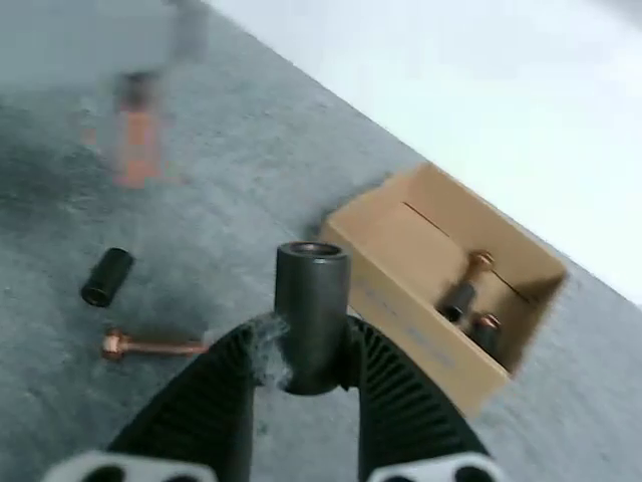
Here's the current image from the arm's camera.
Operator: Compute the real length of the loose black sleeve at pixel [106, 276]. Give it in centimetres. Answer in JSON.
Robot: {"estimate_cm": 3.9}
Operator: In terms of distance to the camera, which is greater: the black cylindrical sleeve at pixel [313, 312] or the loose copper bolt? Answer in JSON.
Robot: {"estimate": "loose copper bolt"}
Operator: If I'm looking through this camera, how far away is the loose black sleeve at pixel [106, 276]? Give it in centimetres. Answer in JSON.
Robot: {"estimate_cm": 27.1}
